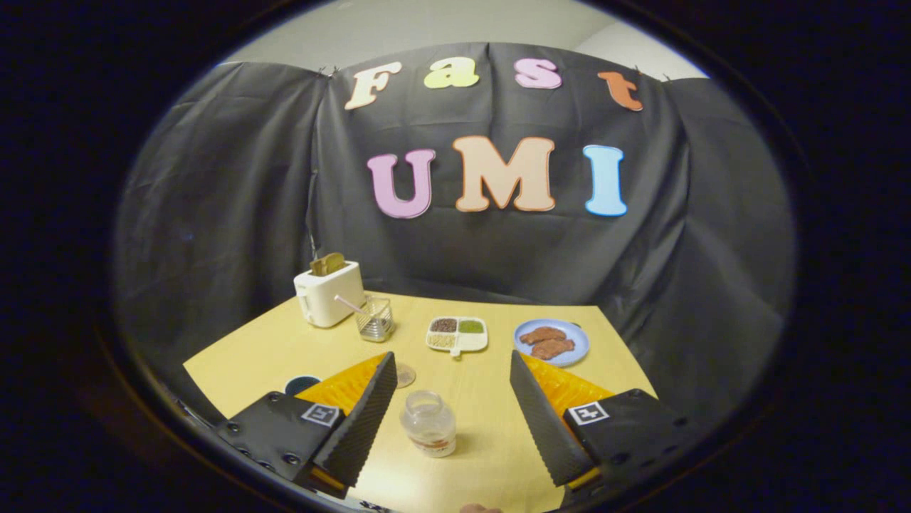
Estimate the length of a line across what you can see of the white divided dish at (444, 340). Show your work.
Physical size ≈ 14.8 cm
Opposite edges: (426, 335), (487, 338)
Size in pixels = √((487 − 426)² + (338 − 335)²) = 61 px
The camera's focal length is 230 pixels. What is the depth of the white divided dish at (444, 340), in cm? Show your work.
Depth = focal length × physical size ÷ size in pixels = 230 × 14.8 ÷ 61 = 55.8 cm
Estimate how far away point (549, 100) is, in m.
0.59
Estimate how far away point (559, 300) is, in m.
0.80
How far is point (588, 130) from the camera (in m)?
0.59
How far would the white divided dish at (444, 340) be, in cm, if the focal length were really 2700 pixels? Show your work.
Depth = focal length × physical size ÷ size in pixels = 2700 × 14.8 ÷ 61 = 655.1 cm
